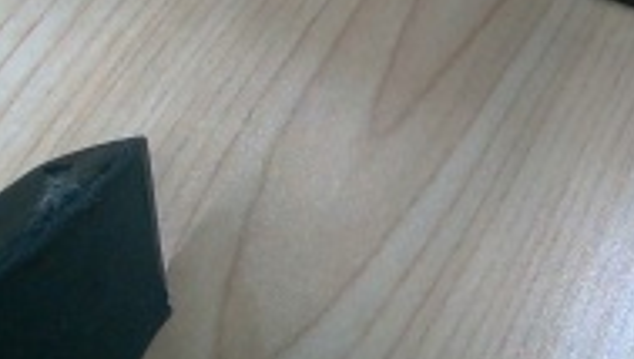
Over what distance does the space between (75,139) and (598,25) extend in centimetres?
8.0

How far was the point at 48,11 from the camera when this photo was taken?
12.2 cm

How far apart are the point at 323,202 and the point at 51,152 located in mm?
41

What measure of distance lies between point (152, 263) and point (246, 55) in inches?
1.58

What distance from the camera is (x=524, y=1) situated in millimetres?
110

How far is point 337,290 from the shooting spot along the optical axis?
3.84 inches

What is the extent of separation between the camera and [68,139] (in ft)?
0.371

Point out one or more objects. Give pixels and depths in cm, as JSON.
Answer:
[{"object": "table", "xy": [451, 300], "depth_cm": 9.5}]

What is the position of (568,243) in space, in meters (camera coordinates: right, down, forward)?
(0.034, 0.009, 0.095)

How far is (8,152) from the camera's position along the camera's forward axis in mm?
113

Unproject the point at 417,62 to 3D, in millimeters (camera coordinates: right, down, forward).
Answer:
(15, -18, 109)

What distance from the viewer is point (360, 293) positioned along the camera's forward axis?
0.318 ft

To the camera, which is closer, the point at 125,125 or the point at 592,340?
the point at 592,340

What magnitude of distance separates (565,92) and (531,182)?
16 millimetres

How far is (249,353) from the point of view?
9.6cm

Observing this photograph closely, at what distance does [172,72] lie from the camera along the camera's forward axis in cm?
11.5

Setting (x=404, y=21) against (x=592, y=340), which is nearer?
(x=592, y=340)
